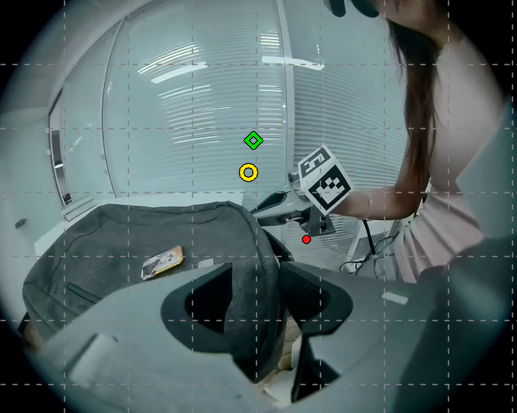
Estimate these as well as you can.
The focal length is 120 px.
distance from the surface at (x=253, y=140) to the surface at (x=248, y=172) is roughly 14.6 cm
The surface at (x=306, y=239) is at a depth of 71.1 cm.
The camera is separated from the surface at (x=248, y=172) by 55.2 cm.
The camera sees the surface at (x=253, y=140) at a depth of 49.4 cm.
